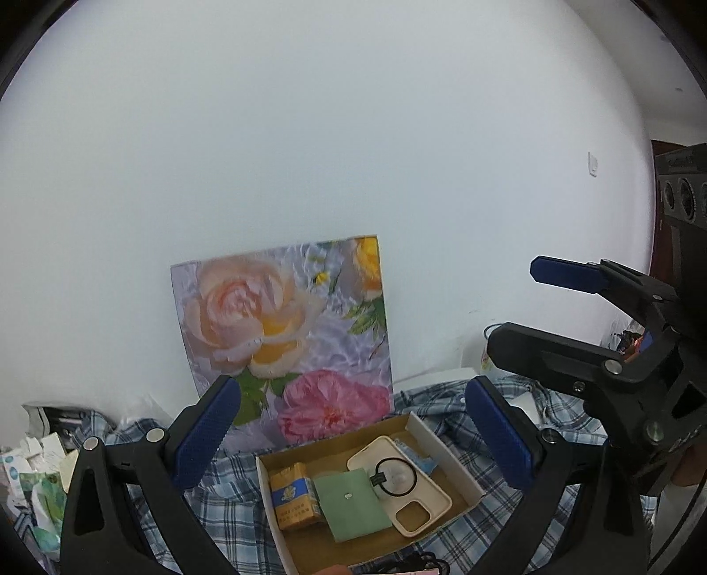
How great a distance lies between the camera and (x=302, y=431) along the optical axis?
1.229ft

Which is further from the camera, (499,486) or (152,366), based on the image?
(152,366)

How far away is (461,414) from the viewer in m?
0.36

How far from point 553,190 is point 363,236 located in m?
0.59

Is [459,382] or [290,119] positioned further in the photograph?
[459,382]

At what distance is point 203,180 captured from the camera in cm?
29.7

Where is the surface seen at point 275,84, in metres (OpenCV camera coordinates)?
(-0.110, -0.303, 0.285)

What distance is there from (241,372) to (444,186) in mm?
441

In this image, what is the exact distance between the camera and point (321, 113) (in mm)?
323

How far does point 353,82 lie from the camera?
319 mm

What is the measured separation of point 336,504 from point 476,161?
594 millimetres

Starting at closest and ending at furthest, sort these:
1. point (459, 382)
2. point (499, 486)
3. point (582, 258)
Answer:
point (499, 486)
point (459, 382)
point (582, 258)

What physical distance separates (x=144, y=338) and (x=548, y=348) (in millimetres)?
458

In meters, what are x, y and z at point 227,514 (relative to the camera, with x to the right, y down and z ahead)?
(-0.162, 0.278, 0.238)

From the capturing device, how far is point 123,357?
0.31 meters

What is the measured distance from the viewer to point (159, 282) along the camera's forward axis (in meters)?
0.31

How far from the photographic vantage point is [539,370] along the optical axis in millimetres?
75

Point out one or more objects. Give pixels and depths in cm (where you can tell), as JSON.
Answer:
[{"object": "cream phone case", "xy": [416, 496], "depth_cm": 26.1}, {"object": "green pouch", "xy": [354, 504], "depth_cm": 25.0}, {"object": "yellow-blue packet", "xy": [294, 496], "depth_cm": 25.4}, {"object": "rose-printed board", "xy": [287, 345], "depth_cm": 36.0}, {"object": "blue plaid cloth", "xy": [230, 513], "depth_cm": 24.0}, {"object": "white enamel mug", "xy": [486, 358]}]
